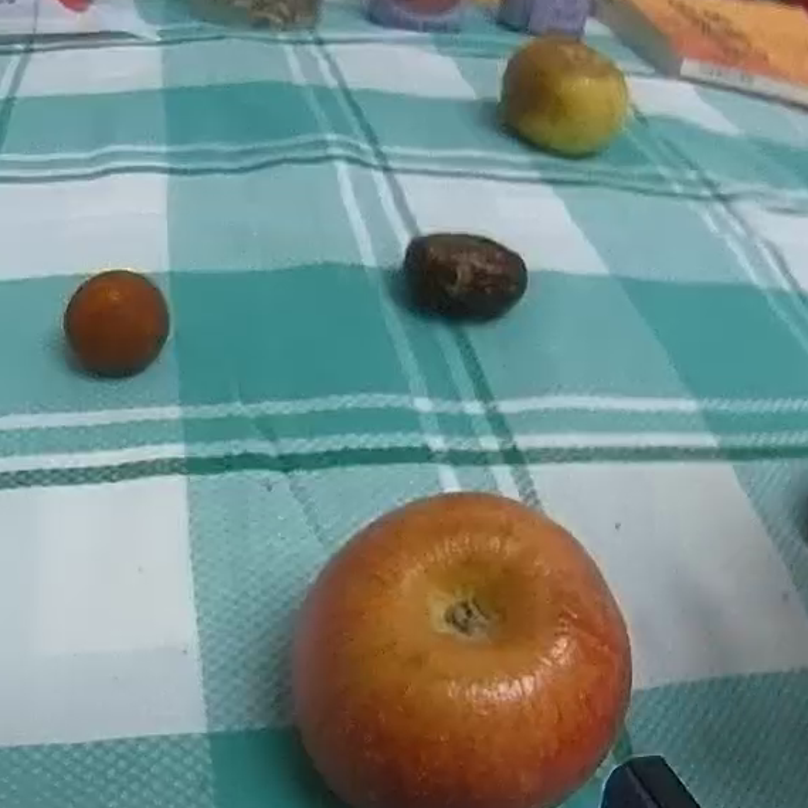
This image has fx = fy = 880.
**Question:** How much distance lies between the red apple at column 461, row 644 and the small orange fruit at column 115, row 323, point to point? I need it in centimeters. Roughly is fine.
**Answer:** Roughly 15 cm.

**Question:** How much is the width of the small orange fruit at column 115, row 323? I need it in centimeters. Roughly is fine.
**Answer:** Roughly 3 cm.

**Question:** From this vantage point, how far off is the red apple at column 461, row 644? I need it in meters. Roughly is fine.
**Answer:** Roughly 0.14 m.

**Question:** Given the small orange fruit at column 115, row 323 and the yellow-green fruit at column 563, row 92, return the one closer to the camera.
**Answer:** The small orange fruit.

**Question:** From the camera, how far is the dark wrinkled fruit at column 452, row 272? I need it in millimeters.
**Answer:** Roughly 270 mm.

